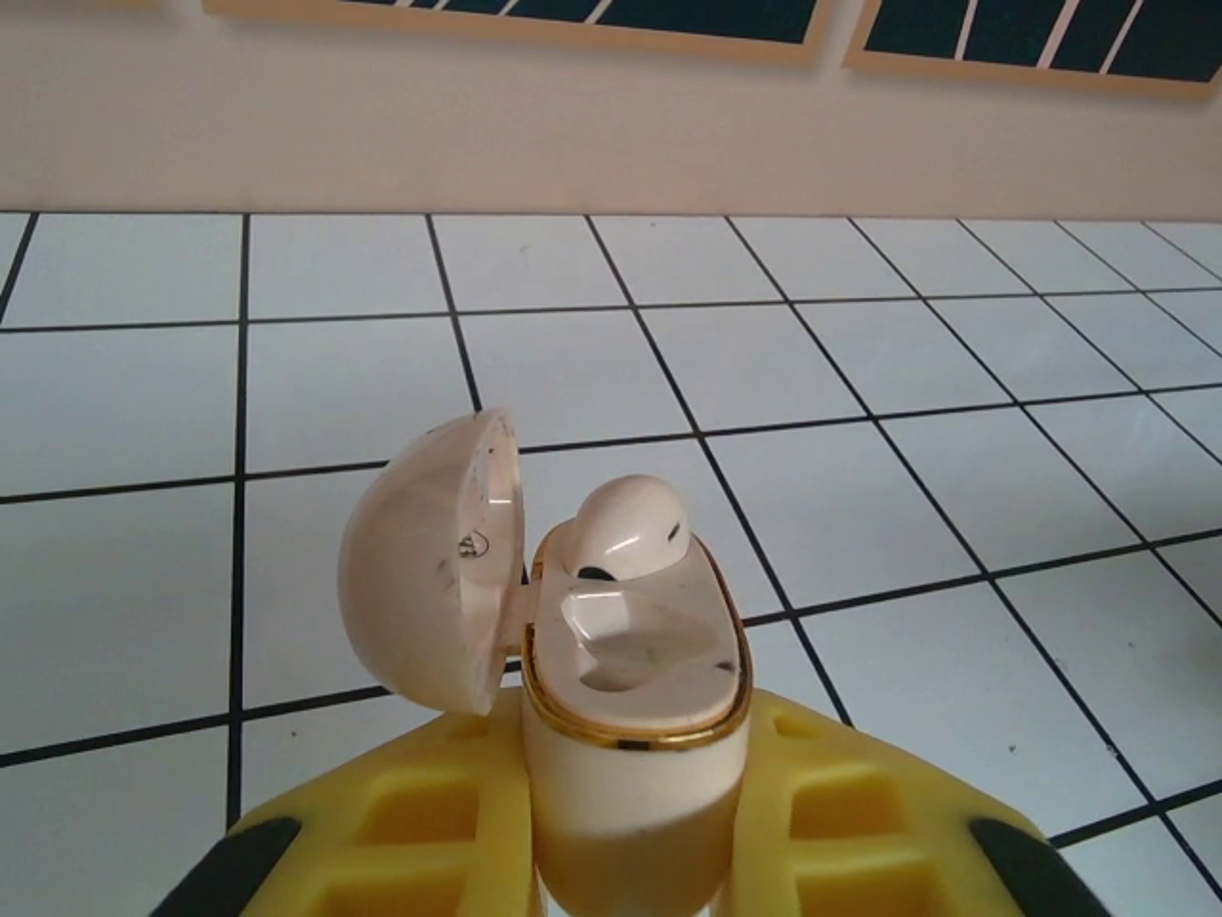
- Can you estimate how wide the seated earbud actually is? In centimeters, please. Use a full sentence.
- From the image, the width of the seated earbud is estimated at 1.5 cm.
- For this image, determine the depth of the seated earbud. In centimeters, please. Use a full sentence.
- Measured from the camera, the seated earbud is 8.8 cm away.
